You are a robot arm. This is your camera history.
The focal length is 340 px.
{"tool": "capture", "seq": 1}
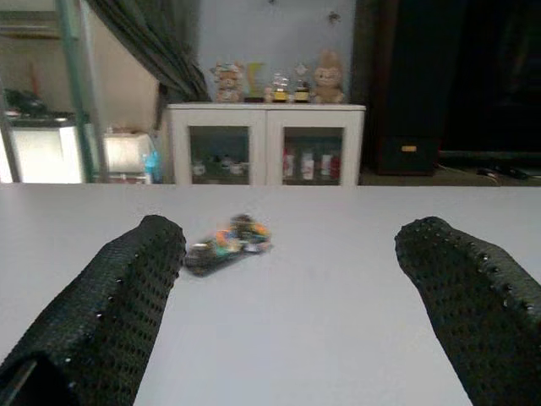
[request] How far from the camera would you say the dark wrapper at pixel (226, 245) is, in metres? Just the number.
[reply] 0.449
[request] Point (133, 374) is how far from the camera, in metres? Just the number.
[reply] 0.069
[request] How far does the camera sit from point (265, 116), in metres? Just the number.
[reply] 1.173
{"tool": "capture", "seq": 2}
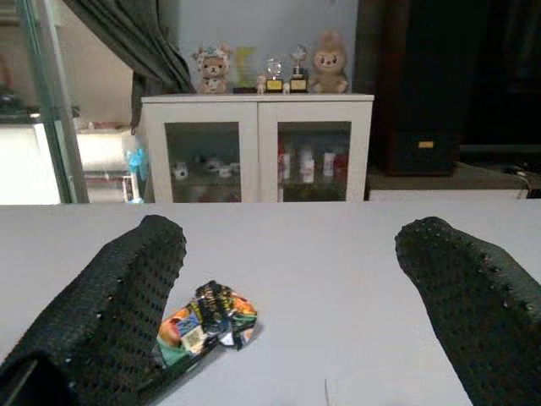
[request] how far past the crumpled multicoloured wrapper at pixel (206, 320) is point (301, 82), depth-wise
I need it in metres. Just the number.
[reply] 0.896
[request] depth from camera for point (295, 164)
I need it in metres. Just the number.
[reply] 1.077
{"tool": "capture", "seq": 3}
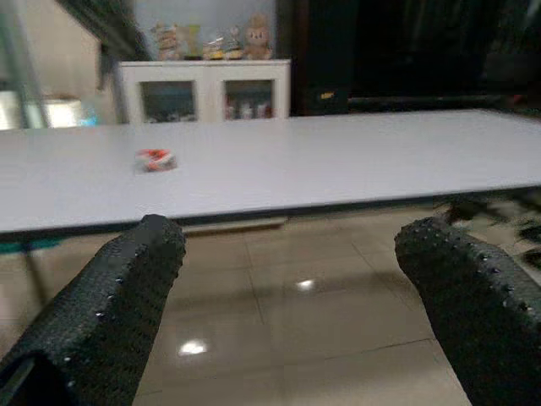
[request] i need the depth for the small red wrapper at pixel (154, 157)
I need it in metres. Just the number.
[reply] 0.667
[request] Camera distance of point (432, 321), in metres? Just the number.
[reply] 0.092
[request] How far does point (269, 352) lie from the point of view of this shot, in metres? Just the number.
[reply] 0.979
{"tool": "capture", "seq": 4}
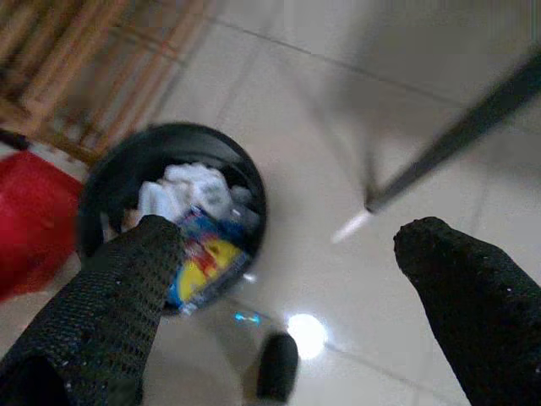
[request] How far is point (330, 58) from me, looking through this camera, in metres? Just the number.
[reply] 0.750
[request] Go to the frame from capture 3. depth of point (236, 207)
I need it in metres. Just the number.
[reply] 0.528
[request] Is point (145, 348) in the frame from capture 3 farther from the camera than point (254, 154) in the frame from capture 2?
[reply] nope
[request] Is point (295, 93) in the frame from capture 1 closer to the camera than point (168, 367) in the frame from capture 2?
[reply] nope
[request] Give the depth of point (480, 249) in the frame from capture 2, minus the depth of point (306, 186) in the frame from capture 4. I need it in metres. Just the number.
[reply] -0.610
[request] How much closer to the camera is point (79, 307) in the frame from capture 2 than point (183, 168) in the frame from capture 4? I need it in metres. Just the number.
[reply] 0.518
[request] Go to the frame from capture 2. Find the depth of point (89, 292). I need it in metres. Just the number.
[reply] 0.064
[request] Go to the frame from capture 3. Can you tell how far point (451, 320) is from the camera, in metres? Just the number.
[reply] 0.081
